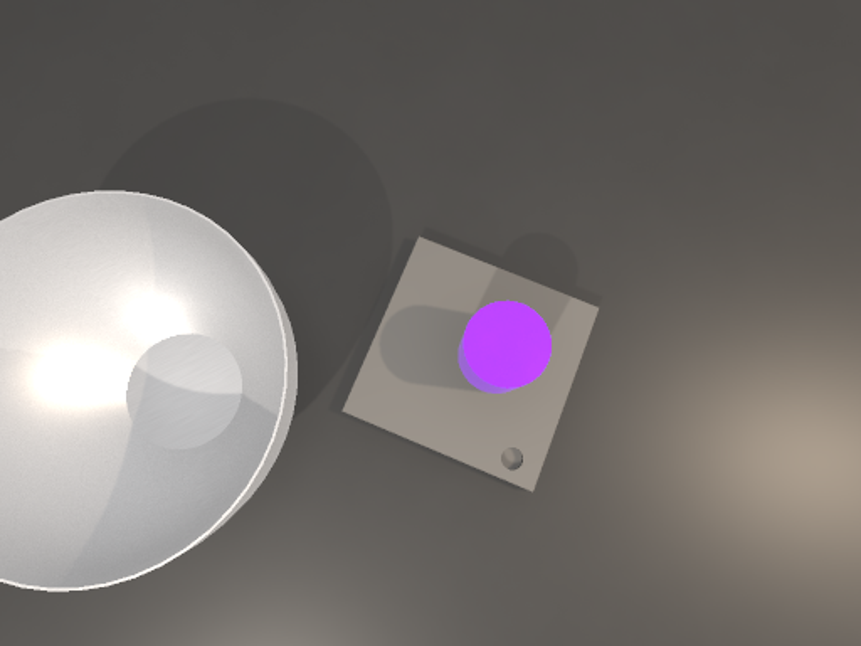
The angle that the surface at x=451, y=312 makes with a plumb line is 90°.
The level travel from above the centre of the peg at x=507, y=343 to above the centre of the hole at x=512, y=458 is 2.3 inches.
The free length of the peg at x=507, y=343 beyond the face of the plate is 1.8 inches.
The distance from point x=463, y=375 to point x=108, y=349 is 8.0 inches.
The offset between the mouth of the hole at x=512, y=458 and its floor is 0.2 inches.
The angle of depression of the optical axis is 79°.
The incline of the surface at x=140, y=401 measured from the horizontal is 0°.
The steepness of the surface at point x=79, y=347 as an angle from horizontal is 46°.
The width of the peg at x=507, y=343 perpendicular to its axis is 1.7 inches.
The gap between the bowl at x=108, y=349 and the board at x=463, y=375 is 1.4 inches.
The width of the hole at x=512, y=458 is 0.5 inches.
